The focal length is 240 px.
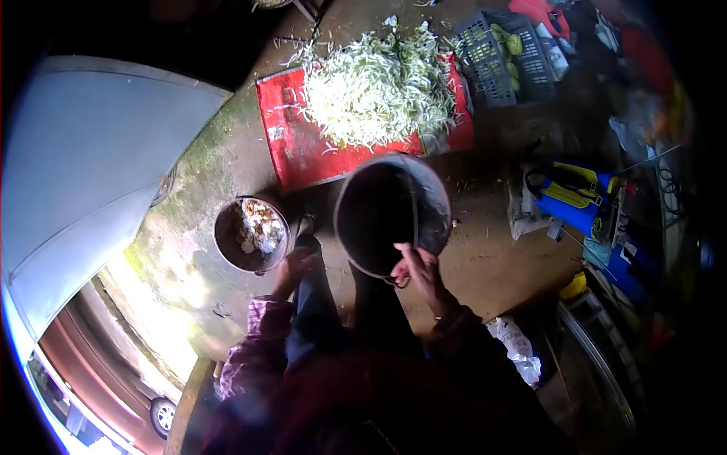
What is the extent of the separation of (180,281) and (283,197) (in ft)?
2.821

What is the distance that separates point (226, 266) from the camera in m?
1.123

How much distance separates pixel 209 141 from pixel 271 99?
35.0cm

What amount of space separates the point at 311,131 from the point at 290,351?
32.00 inches

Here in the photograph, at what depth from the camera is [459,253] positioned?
120.2 centimetres

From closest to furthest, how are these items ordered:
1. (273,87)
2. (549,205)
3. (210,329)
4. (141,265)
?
1. (273,87)
2. (549,205)
3. (141,265)
4. (210,329)

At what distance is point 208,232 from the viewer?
102.3cm

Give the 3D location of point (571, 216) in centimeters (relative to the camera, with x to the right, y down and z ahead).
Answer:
(108.2, -8.8, 78.3)

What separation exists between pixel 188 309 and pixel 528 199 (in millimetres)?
2117

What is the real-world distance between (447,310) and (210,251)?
3.805 feet

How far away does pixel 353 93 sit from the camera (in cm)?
77.3

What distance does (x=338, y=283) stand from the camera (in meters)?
1.226

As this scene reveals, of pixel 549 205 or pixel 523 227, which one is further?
pixel 523 227

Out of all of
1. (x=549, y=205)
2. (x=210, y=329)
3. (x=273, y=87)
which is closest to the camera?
(x=273, y=87)

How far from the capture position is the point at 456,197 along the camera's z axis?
1095 mm

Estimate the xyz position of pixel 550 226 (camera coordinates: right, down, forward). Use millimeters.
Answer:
(1220, -46, 1076)

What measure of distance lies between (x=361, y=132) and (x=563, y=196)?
1.017 m

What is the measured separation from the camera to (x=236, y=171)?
36.82 inches

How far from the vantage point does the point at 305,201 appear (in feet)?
3.302

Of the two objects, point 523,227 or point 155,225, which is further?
point 523,227

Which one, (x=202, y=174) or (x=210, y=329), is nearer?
(x=202, y=174)

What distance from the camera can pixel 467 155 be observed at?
3.243ft

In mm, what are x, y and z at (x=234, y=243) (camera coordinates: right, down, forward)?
(-523, 43, 929)
